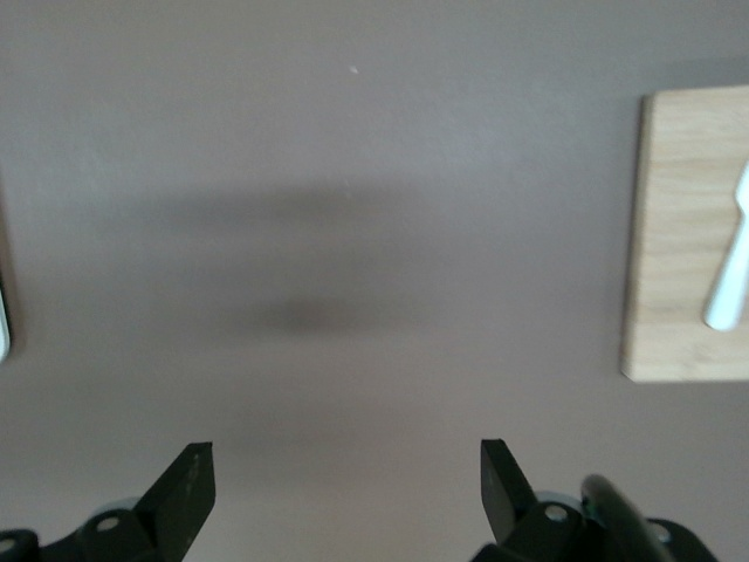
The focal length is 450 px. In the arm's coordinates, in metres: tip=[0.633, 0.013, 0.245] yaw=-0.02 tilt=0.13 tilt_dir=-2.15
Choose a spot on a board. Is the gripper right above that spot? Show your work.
Board: at (685, 234)
Where the gripper would land: (381, 288)
Gap right in the image ≈ 0.245 m
Gap up in the image ≈ 0.047 m
Image right, in the arm's axes = (cos(yaw), sin(yaw)) = (cos(-0.02), sin(-0.02)) = (1.000, -0.020)
Image up, in the arm's axes = (-sin(yaw), cos(yaw)) = (0.020, 1.000)
Move = gap right × image right + gap up × image up = 0.245 × (1.000, -0.020) + 0.047 × (0.020, 1.000) = (0.246, 0.042) m
New position = tip + move = (0.633, 0.013) + (0.246, 0.042) = (0.879, 0.055) m
Distance to move = √(0.246² + 0.042²) = 0.250 m
Lined up (within 0.02 m)? 0.250 ≥ 0.02, so no
